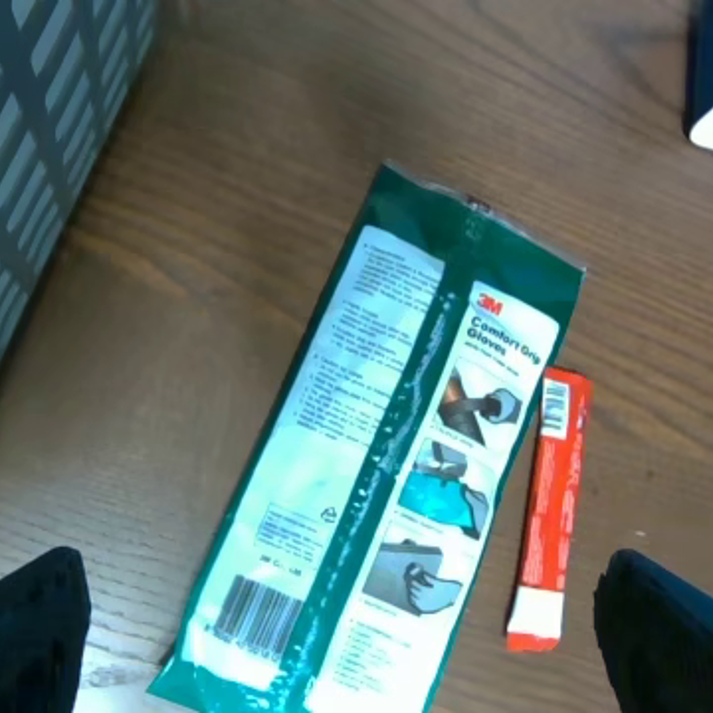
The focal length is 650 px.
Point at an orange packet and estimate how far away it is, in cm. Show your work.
Pixel: (567, 387)
Endpoints: (531, 651), (571, 371)
Size in the image = sqrt((571 - 531)**2 + (651 - 371)**2) = 283 px
Real size ~ 15.8 cm
Depth = focal length * real size / size in the image = 650 * 15.8 / 283 = 36.3 cm
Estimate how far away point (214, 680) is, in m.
0.307
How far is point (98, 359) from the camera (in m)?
0.327
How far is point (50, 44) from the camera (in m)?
0.179
